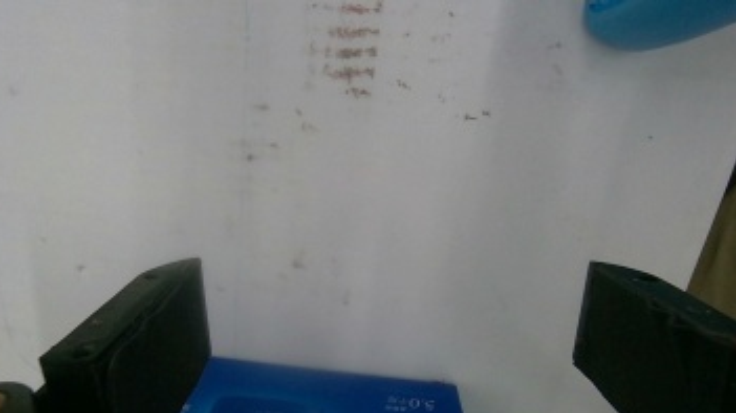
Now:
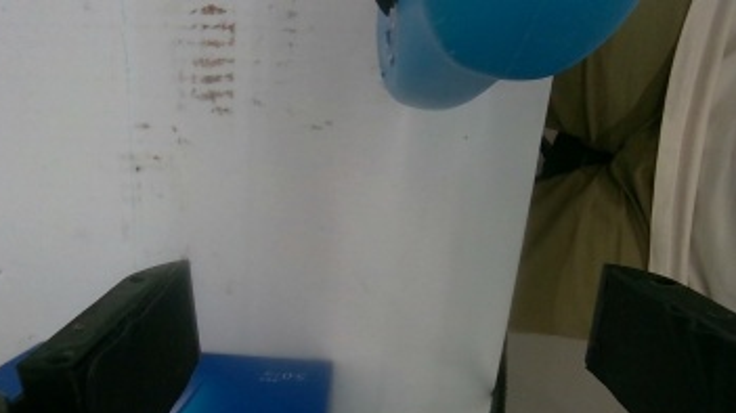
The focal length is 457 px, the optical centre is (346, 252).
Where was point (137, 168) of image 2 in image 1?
[249, 157]
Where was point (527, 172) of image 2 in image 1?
[717, 181]
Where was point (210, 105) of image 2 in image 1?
[345, 85]
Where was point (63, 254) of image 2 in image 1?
[157, 252]
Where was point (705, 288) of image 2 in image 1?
out of view
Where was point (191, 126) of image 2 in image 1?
[320, 110]
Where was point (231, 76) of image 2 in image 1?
[374, 51]
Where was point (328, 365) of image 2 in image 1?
[452, 390]
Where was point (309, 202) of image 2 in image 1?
[451, 205]
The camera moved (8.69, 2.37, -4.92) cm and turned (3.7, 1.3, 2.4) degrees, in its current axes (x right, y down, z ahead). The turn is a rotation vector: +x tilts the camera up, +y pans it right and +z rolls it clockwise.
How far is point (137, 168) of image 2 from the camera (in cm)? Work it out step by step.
Same point in image 1: (249, 157)
Lens distortion: small
Corrected for the turn = (249, 157) rotated by (-3.7, -1.3, -2.4) degrees = (236, 191)
Parallax in x = 236 − 137 = 99 px
Pixels from centre = 236 − 346 = -110 px
Depth = (focal length × move right − pixels from centre × move ahead) / parallax = (457 × 8.69 − (-110) × (-4.92)) / 99 = (3971.33 − 541.2) / 99 = 3430.13 / 99 = 34.6 cm
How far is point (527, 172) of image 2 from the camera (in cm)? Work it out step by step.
Same point in image 1: (717, 181)
Lens distortion: small
Corrected for the turn = (717, 181) rotated by (-3.7, -1.3, -2.4) degrees = (694, 197)
Parallax in x = 694 − 527 = 167 px
Pixels from centre = 694 − 346 = 348 px
Depth = (focal length × move right − pixels from centre × move ahead) / parallax = (457 × 8.69 − 348 × (-4.92)) / 167 = (3971.33 − (-1712.16)) / 167 = 5683.49 / 167 = 34.0 cm
